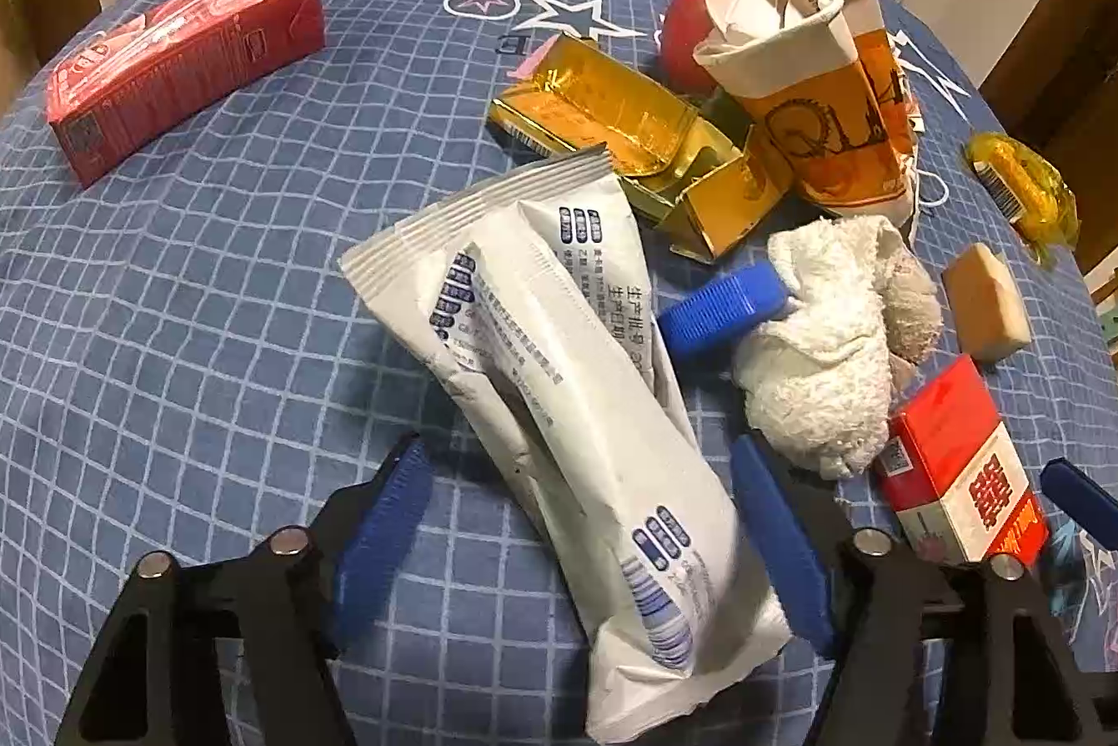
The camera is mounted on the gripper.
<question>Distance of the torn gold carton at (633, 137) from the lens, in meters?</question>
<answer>0.17 meters</answer>
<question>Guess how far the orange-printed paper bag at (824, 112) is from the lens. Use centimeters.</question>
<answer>14 centimeters</answer>
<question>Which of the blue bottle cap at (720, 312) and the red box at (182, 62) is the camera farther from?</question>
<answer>The red box</answer>
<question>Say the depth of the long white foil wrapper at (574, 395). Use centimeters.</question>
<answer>9 centimeters</answer>
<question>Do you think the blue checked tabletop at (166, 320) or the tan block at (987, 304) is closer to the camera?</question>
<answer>The blue checked tabletop</answer>
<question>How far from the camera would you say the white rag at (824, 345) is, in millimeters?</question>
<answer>117 millimeters</answer>
